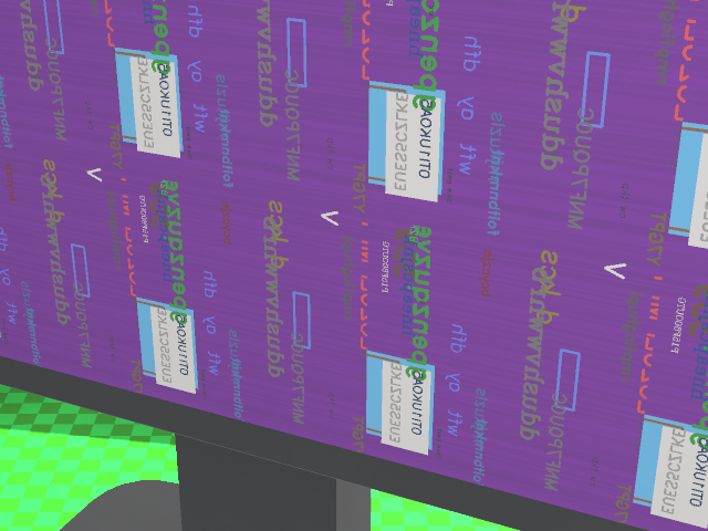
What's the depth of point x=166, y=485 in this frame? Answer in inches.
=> 18.5 inches
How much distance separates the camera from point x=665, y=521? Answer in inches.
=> 10.8 inches
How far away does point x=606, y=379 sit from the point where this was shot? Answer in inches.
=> 10.5 inches
